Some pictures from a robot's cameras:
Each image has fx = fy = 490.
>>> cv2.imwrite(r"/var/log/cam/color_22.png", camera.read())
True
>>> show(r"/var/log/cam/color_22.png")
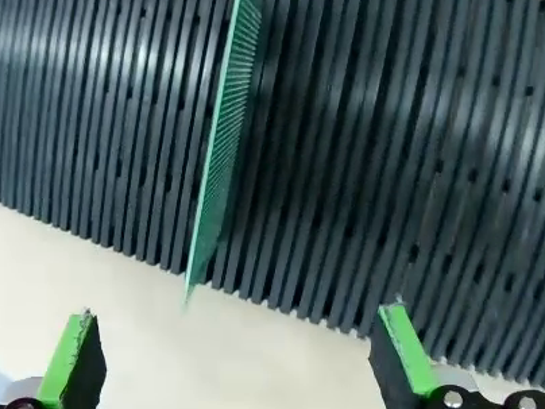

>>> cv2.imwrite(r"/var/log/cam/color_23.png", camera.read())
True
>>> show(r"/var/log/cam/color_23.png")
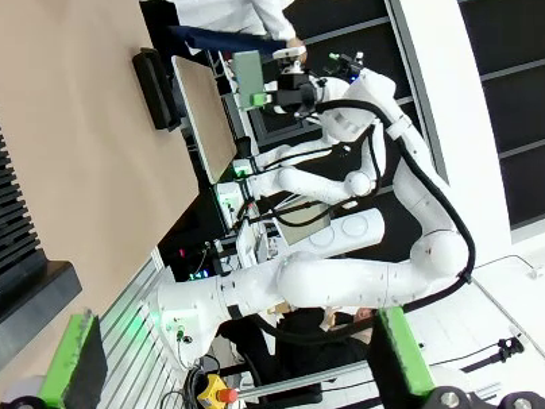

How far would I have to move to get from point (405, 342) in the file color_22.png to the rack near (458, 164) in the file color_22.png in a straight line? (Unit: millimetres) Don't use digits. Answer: One hundred twelve millimetres
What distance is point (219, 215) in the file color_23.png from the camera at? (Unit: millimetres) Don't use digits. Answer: Two thousand one hundred thirty-nine millimetres
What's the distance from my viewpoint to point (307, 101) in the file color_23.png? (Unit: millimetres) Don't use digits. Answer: One thousand one hundred twelve millimetres
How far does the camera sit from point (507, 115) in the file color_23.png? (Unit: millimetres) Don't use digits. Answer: Four thousand nine hundred seventy-six millimetres
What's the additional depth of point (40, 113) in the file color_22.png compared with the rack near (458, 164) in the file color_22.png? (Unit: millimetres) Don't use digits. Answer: Sixty millimetres
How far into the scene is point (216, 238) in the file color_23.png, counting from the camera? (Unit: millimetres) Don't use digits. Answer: Two thousand one hundred seventy-three millimetres
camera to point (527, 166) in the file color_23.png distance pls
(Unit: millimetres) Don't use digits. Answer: Five thousand one hundred thirty-four millimetres
